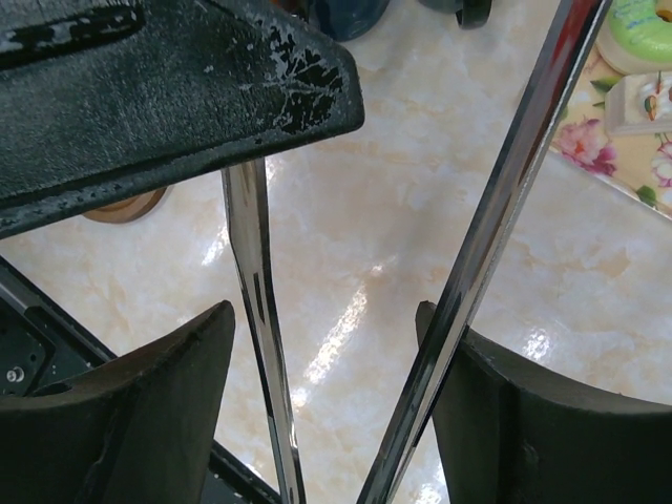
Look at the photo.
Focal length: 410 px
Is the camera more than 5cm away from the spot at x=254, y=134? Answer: Yes
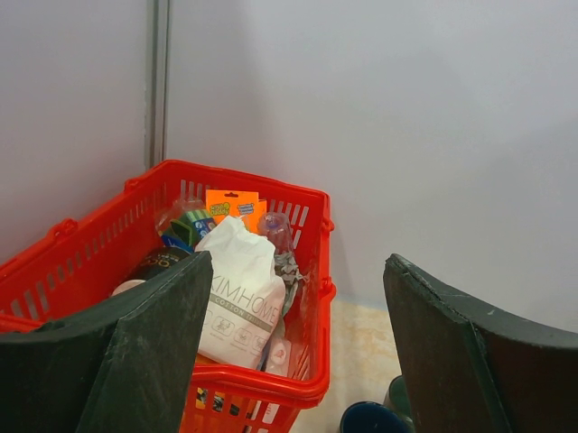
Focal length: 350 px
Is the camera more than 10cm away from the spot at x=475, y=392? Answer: No
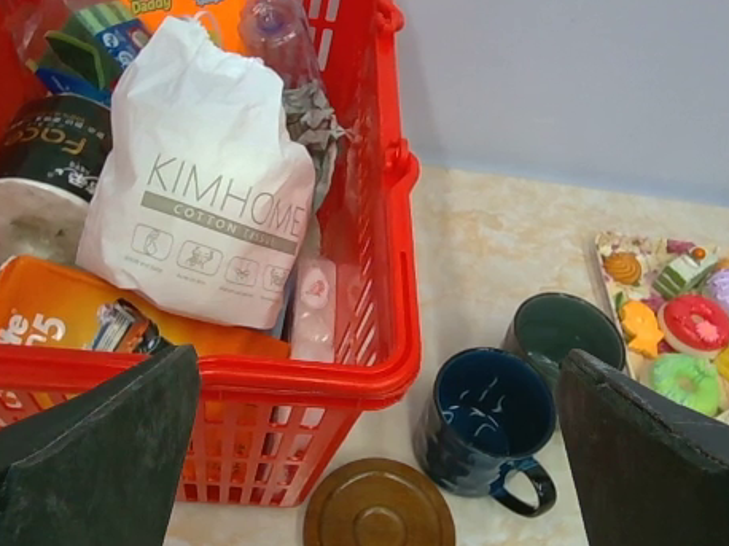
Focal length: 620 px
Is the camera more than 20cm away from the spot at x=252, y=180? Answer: Yes
